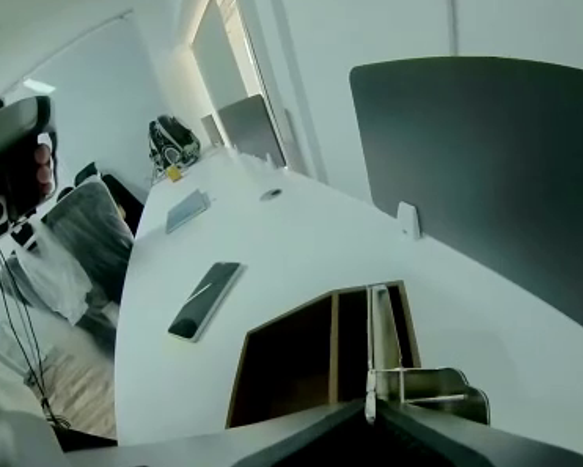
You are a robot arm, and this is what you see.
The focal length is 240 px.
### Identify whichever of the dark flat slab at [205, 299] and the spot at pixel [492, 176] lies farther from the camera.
It would be the dark flat slab at [205, 299].

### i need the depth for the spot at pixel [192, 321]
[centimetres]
Close to 38 centimetres.

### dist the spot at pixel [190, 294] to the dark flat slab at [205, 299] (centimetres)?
That's roughly 5 centimetres.

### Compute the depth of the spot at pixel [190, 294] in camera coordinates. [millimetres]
447 millimetres or so.

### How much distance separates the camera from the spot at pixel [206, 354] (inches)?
I'd say 13 inches.

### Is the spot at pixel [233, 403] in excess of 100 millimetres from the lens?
yes

